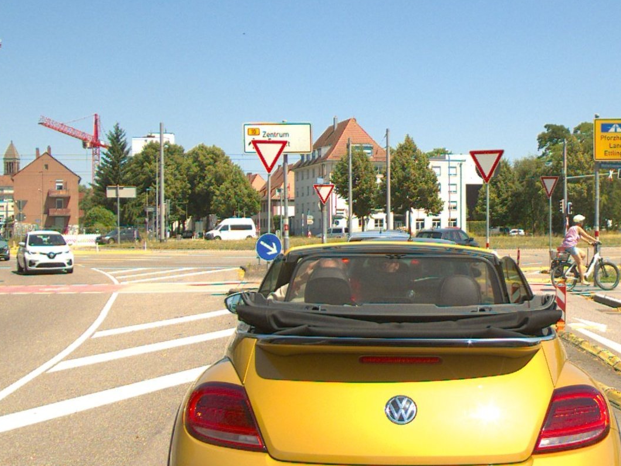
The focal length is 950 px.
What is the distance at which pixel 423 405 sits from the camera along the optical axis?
11.0 ft

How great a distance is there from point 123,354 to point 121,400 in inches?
135

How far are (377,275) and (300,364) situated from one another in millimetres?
1214

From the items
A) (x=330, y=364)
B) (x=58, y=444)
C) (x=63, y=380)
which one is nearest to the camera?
(x=330, y=364)

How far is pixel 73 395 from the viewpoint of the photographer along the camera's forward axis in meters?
9.20

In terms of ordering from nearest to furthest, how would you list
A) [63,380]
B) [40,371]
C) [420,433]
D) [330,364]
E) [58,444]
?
[420,433] < [330,364] < [58,444] < [63,380] < [40,371]

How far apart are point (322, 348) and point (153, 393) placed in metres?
5.95

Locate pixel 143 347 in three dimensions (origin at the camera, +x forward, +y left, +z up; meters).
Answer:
(12.80, 2.19, -1.44)

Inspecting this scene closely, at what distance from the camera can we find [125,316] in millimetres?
17656

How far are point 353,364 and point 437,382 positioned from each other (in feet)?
1.02

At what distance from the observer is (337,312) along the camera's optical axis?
3.83 meters

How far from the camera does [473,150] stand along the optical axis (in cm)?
2140

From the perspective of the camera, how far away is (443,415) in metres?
3.26

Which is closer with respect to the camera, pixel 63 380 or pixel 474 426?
pixel 474 426

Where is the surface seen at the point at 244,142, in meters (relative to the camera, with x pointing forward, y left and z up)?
(25.19, 1.74, 2.27)

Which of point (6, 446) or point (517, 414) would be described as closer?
point (517, 414)

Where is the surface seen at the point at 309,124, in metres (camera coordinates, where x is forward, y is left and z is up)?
(25.61, 0.03, 2.79)

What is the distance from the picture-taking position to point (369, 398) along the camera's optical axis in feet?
10.9

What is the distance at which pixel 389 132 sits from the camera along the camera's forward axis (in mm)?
76197

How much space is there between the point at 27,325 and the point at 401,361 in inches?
561

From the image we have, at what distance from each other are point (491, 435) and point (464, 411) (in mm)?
126

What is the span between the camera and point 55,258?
36.5 m
